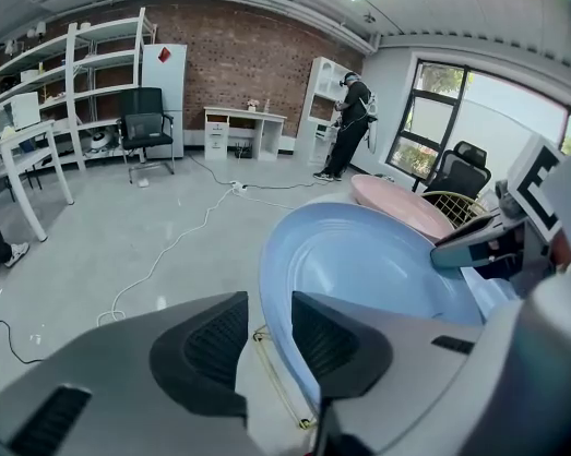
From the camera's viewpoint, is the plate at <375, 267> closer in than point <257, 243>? yes
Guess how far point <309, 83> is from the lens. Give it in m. Roughly 2.263 m.
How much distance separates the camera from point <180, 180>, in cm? About 145.0 cm from the camera.
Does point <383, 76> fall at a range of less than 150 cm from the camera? no
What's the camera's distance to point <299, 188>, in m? 1.893 m, roughly.
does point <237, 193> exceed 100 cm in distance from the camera yes
